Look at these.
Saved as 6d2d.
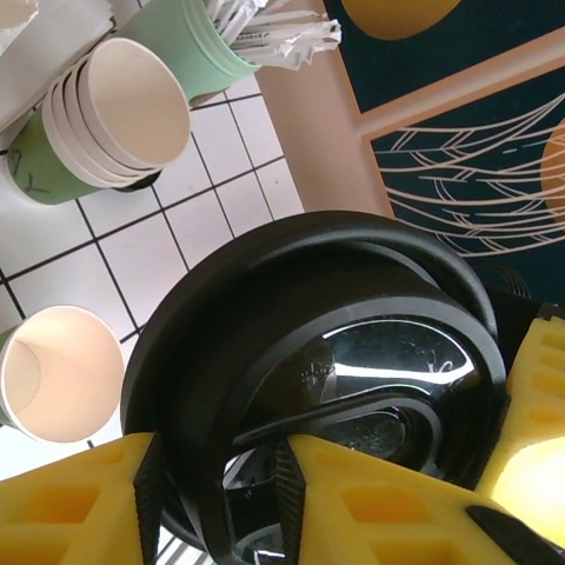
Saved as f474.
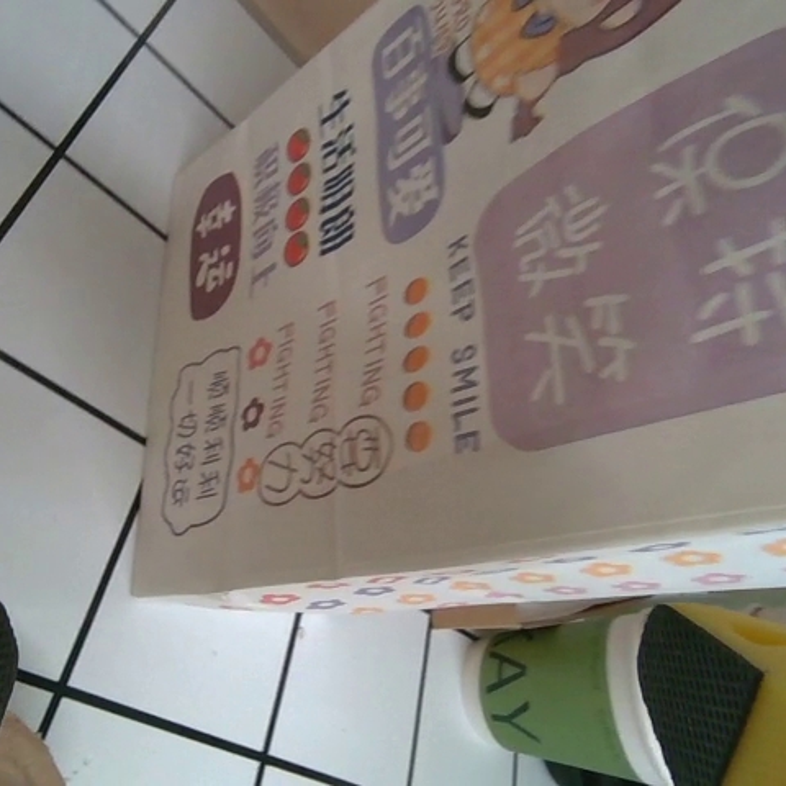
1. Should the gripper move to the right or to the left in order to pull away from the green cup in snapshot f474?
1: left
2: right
1: left
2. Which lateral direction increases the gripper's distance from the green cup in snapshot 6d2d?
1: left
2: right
2: right
